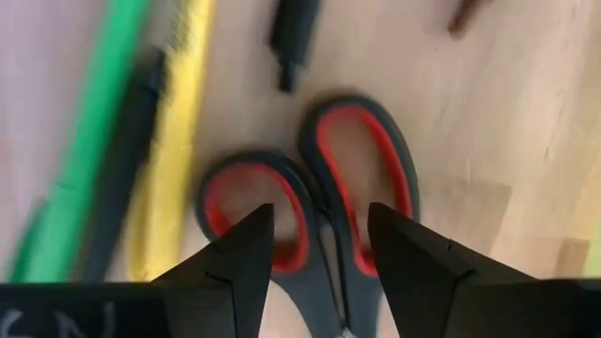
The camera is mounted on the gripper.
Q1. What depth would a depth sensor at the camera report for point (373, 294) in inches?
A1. roughly 4.6 inches

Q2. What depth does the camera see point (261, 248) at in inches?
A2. roughly 3.2 inches

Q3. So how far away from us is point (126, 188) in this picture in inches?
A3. roughly 3.9 inches

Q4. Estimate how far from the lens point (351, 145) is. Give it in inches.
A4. roughly 4.2 inches

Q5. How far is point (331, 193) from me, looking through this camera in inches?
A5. roughly 4.1 inches

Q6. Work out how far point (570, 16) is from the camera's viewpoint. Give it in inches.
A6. roughly 3.9 inches

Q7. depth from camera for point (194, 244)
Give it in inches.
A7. roughly 4.4 inches

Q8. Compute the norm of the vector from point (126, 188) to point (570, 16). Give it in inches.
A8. roughly 6.2 inches

